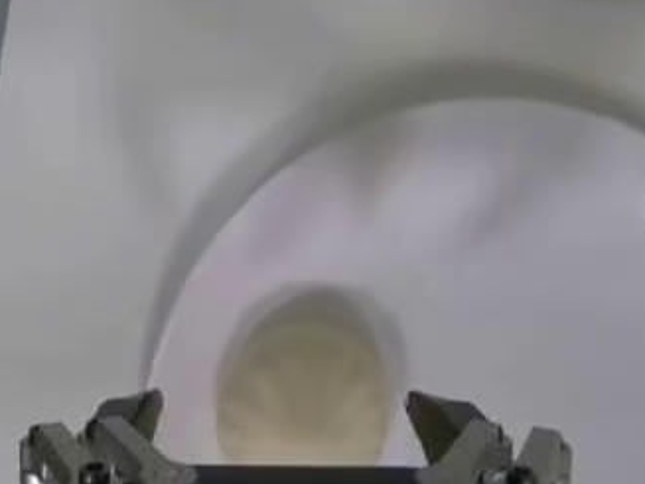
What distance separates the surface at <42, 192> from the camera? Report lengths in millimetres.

304 millimetres.

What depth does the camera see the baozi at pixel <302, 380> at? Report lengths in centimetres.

27.2 centimetres.

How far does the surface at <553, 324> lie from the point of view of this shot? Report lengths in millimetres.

321 millimetres.

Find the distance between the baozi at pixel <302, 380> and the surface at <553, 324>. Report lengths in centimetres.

13.0 centimetres.

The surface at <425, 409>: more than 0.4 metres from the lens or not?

No.

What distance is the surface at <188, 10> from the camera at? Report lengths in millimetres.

312 millimetres.

